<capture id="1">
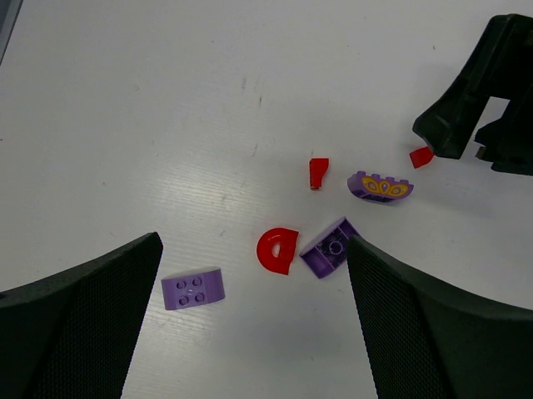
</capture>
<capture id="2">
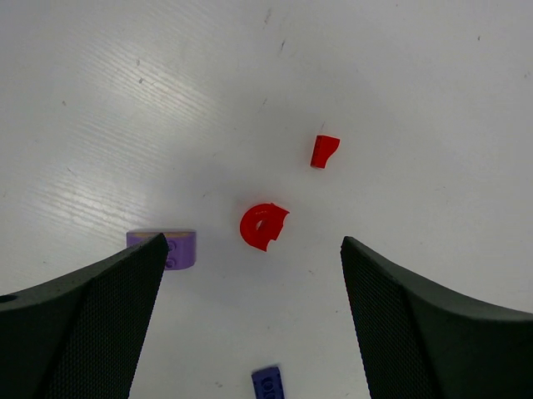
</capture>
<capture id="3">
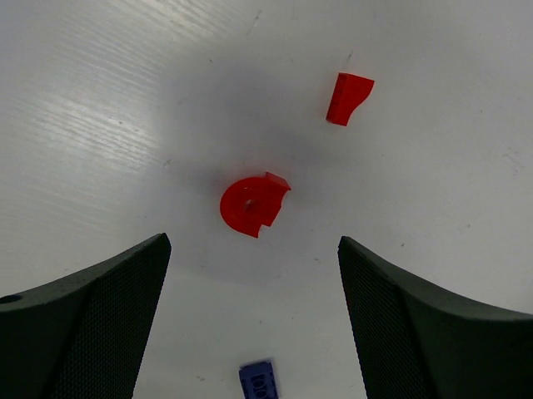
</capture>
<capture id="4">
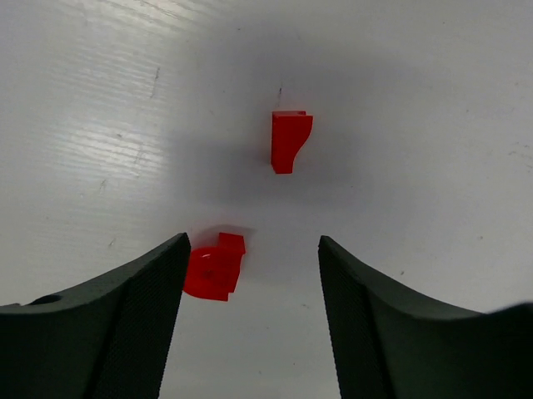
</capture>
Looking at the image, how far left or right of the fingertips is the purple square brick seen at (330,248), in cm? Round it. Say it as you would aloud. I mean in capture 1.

Right seven centimetres.

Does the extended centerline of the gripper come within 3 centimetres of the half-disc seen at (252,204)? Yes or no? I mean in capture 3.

No.

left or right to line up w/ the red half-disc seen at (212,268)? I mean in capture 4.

Left.

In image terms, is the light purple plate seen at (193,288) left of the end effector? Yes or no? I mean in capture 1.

Yes.

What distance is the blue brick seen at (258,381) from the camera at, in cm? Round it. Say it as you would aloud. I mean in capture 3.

Thirty-one centimetres.

